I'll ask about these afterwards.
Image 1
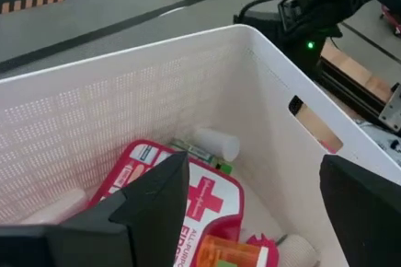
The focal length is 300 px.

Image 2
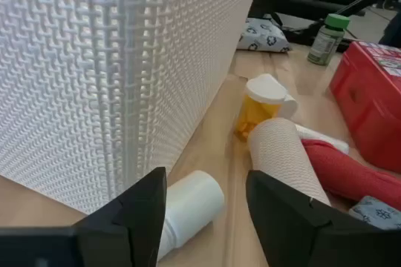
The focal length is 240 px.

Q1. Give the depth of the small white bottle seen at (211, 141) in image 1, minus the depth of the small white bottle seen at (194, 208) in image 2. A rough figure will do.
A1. 214mm

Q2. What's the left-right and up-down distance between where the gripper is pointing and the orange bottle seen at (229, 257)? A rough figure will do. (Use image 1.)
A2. left by 9mm, down by 173mm

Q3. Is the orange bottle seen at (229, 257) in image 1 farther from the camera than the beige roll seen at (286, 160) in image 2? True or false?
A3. true

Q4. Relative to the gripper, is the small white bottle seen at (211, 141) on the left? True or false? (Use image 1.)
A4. true

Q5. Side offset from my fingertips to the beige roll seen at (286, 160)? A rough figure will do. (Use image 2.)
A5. right by 90mm

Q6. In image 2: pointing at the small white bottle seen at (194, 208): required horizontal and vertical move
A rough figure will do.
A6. left by 3mm, down by 63mm

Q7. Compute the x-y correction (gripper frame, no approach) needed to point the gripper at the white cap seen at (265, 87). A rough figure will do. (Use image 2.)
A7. right by 97mm, up by 7mm

